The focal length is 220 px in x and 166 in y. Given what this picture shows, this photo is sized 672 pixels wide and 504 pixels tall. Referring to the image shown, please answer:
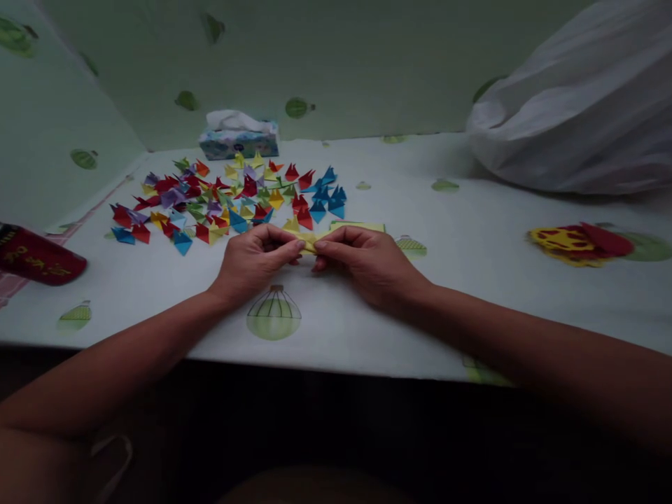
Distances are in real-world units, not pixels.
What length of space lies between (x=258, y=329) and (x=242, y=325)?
0.79 inches

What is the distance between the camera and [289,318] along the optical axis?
0.796 feet

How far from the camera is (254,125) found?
1.479ft

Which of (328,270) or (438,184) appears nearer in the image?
(328,270)

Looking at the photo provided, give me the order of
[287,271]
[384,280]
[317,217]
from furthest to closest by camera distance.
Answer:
[317,217] > [287,271] > [384,280]

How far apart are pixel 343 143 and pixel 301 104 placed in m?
0.140

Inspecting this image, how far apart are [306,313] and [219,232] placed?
20.7cm

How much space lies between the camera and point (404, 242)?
13.39 inches

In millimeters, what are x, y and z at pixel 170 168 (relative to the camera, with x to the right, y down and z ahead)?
(-400, -277, 460)

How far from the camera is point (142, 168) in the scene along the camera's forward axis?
0.441 m

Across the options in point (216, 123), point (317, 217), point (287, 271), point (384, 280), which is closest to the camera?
point (384, 280)

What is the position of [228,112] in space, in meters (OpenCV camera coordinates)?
(-0.227, -0.397, 0.433)

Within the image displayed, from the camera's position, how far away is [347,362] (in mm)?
222

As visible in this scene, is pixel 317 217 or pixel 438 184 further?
pixel 438 184

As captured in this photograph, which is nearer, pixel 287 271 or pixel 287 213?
pixel 287 271

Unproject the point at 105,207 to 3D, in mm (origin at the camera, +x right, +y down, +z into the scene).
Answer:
(-457, -121, 341)

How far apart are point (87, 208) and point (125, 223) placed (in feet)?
0.484

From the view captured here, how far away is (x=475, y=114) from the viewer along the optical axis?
36.7 centimetres

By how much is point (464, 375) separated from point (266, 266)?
227mm

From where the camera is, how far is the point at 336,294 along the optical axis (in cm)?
26.9

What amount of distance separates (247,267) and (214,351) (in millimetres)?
128

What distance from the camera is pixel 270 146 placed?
0.476 metres

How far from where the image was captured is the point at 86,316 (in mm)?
203
